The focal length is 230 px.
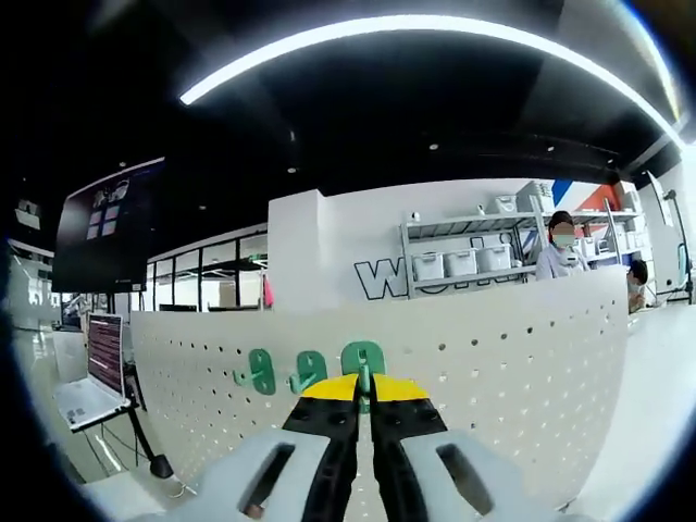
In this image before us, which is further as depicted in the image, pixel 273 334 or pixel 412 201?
pixel 412 201

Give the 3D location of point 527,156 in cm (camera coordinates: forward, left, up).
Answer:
(217.0, -219.0, 146.0)

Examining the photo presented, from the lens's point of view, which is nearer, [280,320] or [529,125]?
[280,320]

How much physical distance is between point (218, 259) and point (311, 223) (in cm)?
242.8

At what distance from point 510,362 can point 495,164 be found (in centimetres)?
315.3

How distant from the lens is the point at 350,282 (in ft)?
8.97

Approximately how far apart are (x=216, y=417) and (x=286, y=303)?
2.51 m

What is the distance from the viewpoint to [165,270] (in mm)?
4005

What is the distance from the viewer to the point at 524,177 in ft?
8.43

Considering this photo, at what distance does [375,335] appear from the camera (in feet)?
0.55

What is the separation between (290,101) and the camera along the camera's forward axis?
63.53 inches

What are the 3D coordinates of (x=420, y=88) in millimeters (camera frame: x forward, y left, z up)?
(1518, -518, 1562)

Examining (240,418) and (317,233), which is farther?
(317,233)

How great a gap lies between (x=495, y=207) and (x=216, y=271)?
456.0 cm

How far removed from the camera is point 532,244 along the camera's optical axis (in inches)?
92.93

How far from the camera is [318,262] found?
2.60 metres

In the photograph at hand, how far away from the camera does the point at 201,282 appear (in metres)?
3.74
